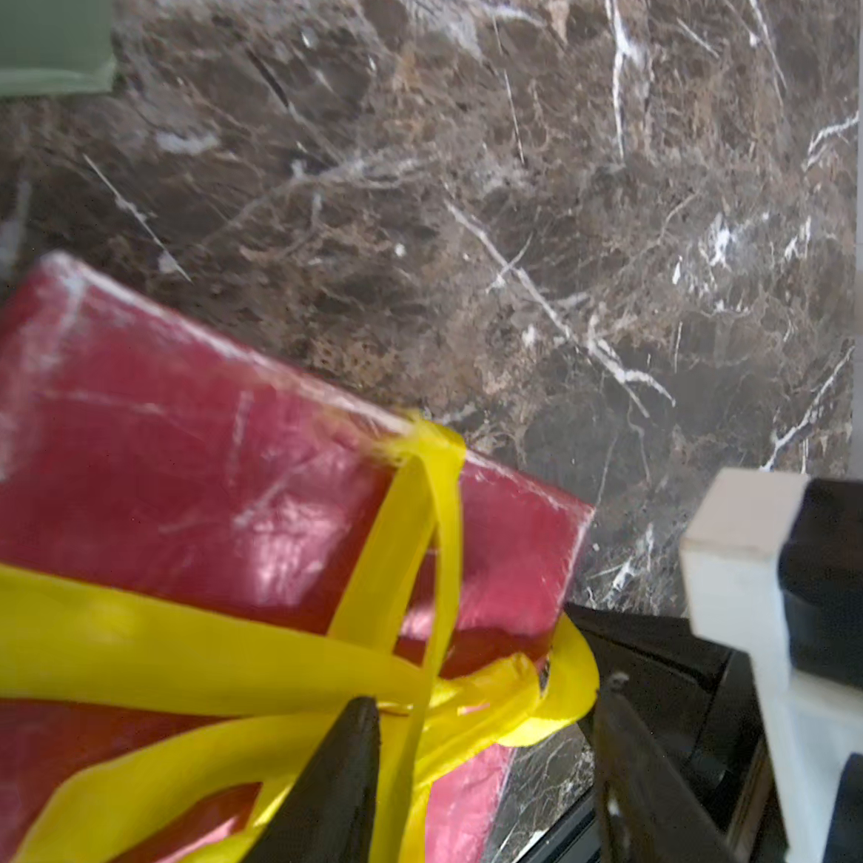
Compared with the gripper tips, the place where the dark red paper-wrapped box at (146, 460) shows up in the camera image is higher.
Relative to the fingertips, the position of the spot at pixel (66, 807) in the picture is lower.
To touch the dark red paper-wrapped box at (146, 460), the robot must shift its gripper 5 centimetres to the left, 5 centimetres up and 1 centimetre forward.
